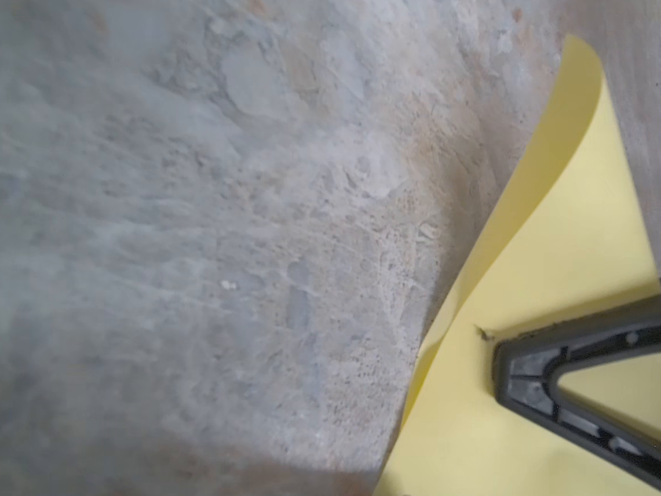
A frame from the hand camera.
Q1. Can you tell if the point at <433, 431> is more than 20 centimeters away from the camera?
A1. No.

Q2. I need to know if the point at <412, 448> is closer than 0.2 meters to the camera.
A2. Yes.

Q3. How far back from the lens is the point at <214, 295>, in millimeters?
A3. 74 millimeters.

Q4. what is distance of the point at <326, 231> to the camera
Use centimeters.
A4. 8.4 centimeters.

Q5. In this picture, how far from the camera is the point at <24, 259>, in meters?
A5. 0.063 meters.

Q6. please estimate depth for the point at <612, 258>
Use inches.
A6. 3.4 inches.

